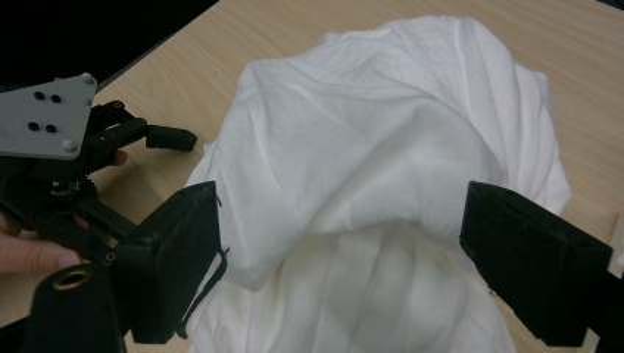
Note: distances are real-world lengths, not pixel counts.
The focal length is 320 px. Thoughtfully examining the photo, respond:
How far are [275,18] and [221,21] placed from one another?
0.07 meters

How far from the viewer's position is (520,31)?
1.014 feet

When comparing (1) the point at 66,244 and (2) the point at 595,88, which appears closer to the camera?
(1) the point at 66,244

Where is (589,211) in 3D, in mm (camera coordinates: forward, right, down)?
(233, 204, 26)

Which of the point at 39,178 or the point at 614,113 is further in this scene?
the point at 614,113

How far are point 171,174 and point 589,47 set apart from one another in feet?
1.32

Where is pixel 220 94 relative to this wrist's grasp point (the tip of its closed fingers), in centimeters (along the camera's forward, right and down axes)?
(21.8, -10.3, -9.1)

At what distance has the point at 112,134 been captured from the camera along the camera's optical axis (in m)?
0.25

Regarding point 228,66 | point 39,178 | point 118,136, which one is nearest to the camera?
point 39,178

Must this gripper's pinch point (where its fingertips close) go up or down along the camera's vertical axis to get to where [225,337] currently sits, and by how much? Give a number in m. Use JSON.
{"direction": "down", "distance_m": 0.102}

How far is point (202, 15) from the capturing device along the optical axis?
0.39 m

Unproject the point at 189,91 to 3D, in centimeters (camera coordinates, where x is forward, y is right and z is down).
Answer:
(33.8, -13.0, -8.9)

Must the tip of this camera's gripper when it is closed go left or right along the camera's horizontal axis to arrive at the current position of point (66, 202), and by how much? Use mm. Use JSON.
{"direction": "left", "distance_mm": 170}

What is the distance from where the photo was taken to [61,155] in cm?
17.1

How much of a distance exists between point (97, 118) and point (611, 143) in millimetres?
408

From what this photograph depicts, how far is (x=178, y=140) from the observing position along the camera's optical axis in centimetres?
28.4

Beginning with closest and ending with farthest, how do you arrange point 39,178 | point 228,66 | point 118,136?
point 39,178
point 118,136
point 228,66

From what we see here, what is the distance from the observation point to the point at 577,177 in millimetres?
244

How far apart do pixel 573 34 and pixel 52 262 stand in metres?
0.47

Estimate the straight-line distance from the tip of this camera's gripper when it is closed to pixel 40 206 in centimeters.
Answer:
19.8

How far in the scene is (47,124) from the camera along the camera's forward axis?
17.1 centimetres

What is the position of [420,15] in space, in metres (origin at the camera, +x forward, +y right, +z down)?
(0.338, 0.115, -0.171)

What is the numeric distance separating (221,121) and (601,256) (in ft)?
0.99

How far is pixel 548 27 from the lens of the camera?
307mm

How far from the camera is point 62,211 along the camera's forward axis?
0.694ft
